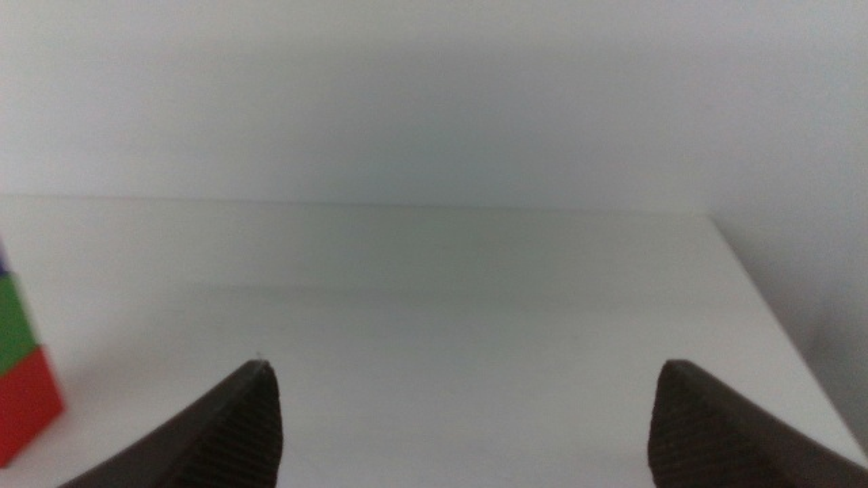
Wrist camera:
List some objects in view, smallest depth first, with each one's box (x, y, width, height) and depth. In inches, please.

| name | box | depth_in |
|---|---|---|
| green block | [0, 275, 37, 100] | 13.8 |
| red block | [0, 347, 64, 119] | 14.2 |

